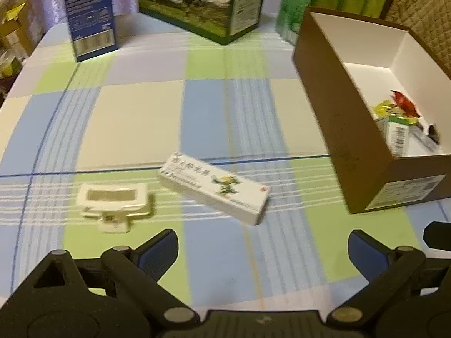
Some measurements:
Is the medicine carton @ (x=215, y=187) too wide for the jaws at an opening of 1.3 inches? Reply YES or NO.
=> YES
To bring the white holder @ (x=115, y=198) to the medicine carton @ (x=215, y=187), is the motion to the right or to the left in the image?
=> right
